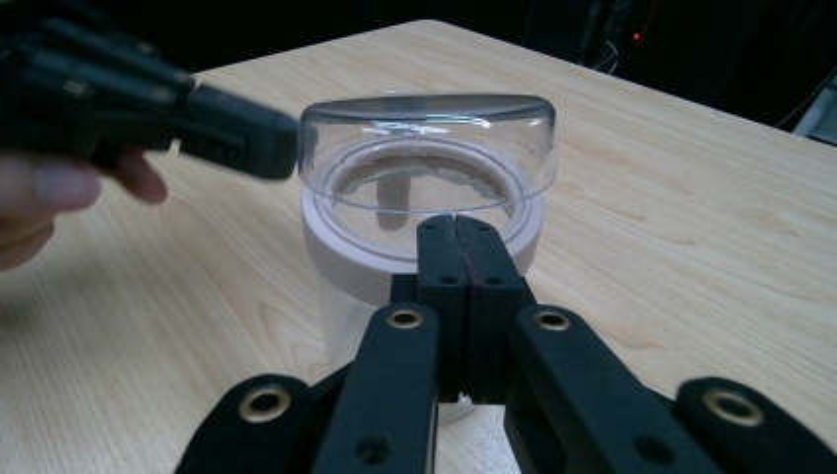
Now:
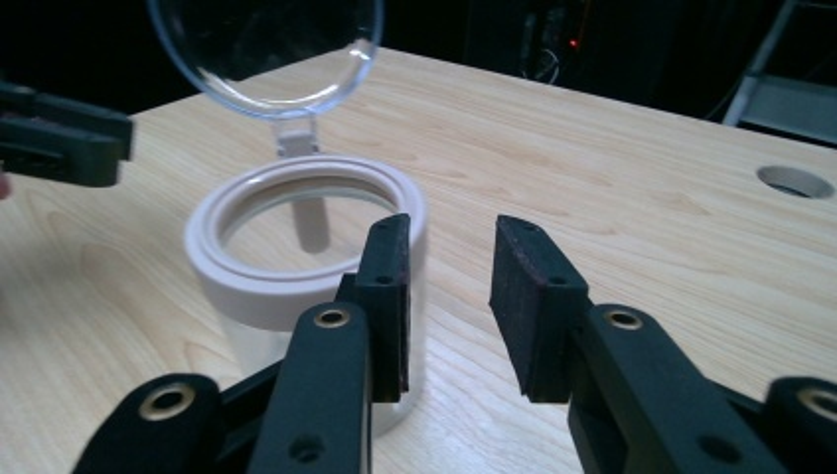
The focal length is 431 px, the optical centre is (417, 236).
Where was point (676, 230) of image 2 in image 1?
[760, 248]
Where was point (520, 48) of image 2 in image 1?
[581, 37]
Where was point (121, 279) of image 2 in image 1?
[198, 234]
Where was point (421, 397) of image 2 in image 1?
hidden
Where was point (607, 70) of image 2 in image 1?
[670, 68]
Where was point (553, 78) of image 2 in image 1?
[611, 70]
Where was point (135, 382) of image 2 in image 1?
[214, 336]
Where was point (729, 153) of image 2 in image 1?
[822, 171]
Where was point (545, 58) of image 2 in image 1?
[605, 49]
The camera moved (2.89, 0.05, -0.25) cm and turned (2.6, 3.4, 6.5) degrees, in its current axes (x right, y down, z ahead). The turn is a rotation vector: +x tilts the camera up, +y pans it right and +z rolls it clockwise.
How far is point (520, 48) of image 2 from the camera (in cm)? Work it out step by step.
Same point in image 1: (581, 37)
Lens distortion: small
Without the rotation = (581, 37) rotated by (-2.6, -3.4, -6.5) degrees = (528, 49)
Disparity in x = 528 − 520 = 8 px, too small to triangulate
Depth by eye ≈ 144.7 cm
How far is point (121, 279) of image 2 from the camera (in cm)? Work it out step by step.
Same point in image 1: (198, 234)
Lens distortion: small
Without the rotation = (198, 234) rotated by (-2.6, -3.4, -6.5) degrees = (167, 281)
Disparity in x = 167 − 121 = 46 px
Pixels from centre = 167 − 417 = -250 px
Depth = (focal length × move right − pixels from centre × move ahead) ÷ disparity = (431 × 2.89 − (-250) × (-0.25)) ÷ 46 = (1245.59 − 62.5) ÷ 46 = 1183.09 ÷ 46 = 25.7 cm
